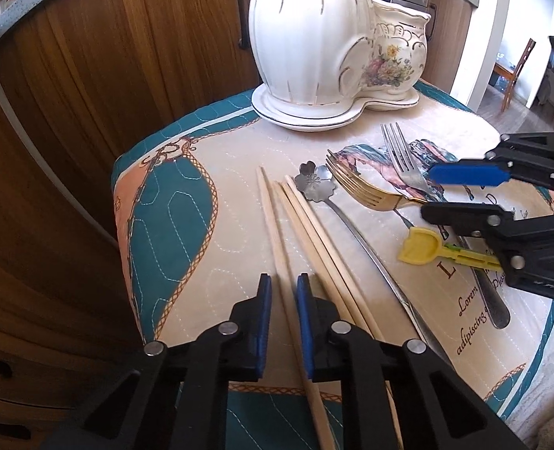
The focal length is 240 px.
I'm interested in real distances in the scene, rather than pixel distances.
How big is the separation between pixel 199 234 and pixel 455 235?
0.173 m

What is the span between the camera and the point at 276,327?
0.114m

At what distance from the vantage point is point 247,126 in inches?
7.95

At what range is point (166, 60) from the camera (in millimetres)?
307

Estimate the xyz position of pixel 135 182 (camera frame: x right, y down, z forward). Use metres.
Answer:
(-0.116, -0.035, 0.172)

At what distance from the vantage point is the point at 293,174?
0.558 ft

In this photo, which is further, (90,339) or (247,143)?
(90,339)

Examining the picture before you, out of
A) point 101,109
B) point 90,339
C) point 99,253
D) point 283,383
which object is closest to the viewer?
point 283,383

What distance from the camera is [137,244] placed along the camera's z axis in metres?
0.143

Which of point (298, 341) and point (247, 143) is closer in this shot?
point (298, 341)

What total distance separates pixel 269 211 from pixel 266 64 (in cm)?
10.5

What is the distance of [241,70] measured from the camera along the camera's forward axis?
1.300 feet

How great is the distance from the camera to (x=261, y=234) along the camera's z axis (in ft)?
0.475

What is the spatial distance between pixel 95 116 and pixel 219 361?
445 mm

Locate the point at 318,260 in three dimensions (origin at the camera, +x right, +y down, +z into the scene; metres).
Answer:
(0.023, 0.020, 0.133)

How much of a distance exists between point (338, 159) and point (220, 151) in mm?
92

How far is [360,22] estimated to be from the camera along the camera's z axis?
0.106m

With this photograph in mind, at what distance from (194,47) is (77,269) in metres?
0.433

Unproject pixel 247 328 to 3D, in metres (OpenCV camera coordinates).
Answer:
(-0.011, 0.038, 0.082)

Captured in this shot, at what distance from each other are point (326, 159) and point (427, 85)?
256 mm

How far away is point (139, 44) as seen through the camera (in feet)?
0.842

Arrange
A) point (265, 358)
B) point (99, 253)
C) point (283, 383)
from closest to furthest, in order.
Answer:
point (265, 358), point (283, 383), point (99, 253)

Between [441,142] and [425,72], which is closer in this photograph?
[441,142]
